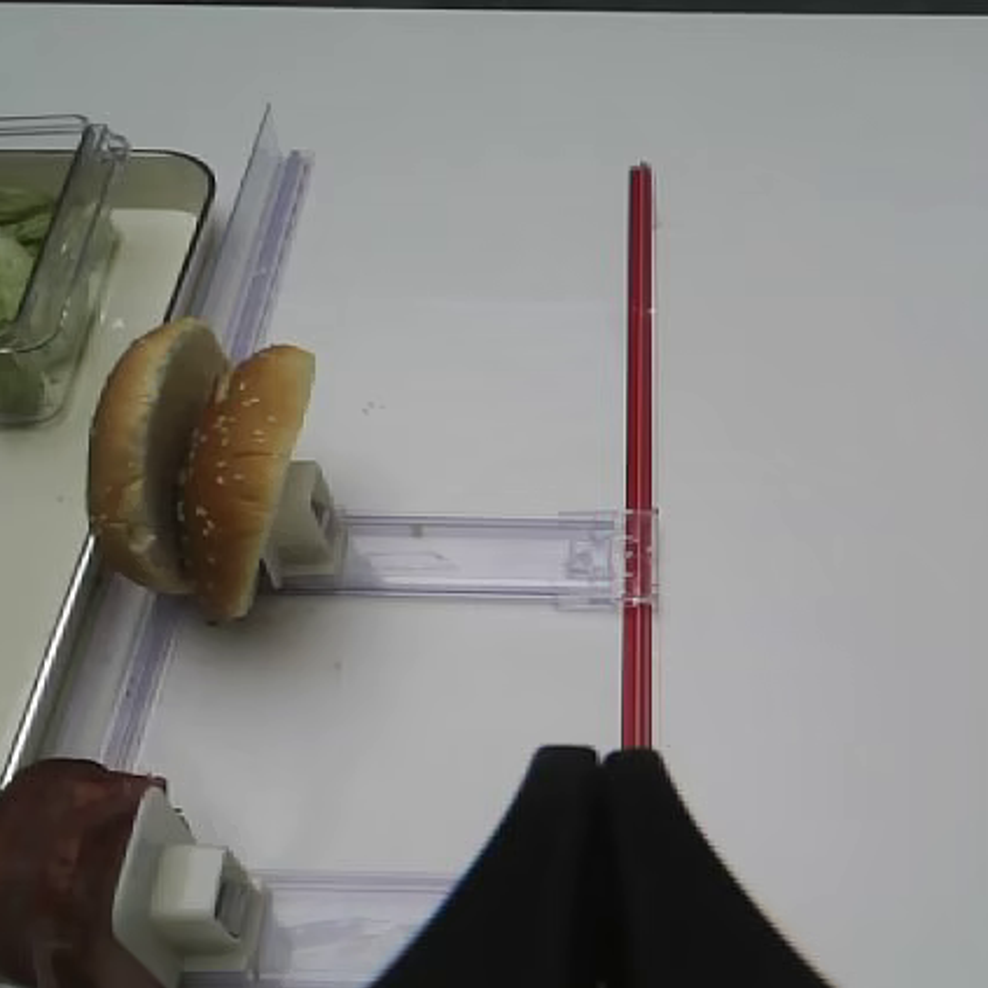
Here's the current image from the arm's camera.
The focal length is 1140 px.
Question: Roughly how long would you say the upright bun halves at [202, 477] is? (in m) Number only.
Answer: 0.085

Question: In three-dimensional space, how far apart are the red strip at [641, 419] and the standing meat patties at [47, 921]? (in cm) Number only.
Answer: 26.6

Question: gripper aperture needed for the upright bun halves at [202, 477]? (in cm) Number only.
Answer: 3.1

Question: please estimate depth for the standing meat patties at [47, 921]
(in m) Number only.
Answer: 0.275

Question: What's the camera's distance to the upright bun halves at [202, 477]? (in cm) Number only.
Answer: 33.5

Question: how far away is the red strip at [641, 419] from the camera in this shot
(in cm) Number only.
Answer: 45.0

